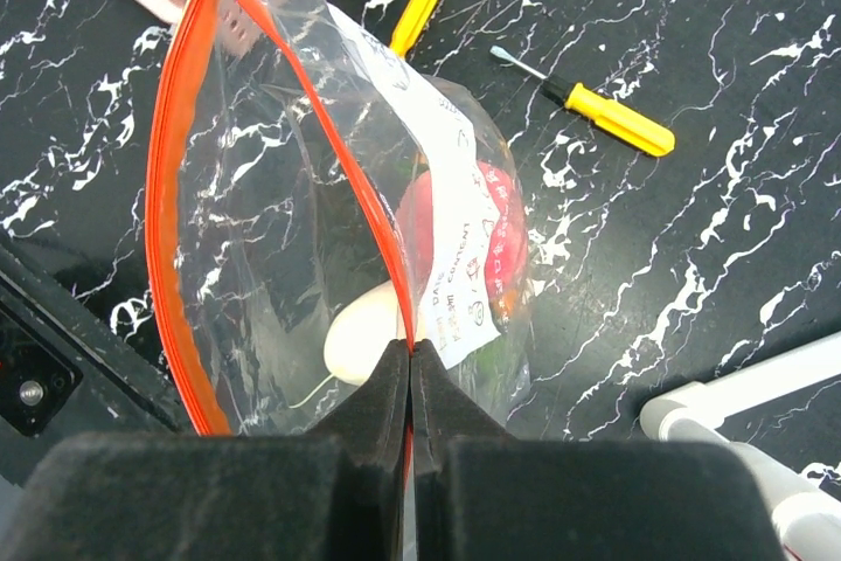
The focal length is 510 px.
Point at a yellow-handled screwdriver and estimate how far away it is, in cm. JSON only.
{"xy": [613, 117], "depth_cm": 35.9}
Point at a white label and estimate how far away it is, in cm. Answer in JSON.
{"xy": [454, 310], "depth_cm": 15.9}
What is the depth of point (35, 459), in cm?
41.9
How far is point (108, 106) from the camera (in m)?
0.410
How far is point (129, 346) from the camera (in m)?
0.412
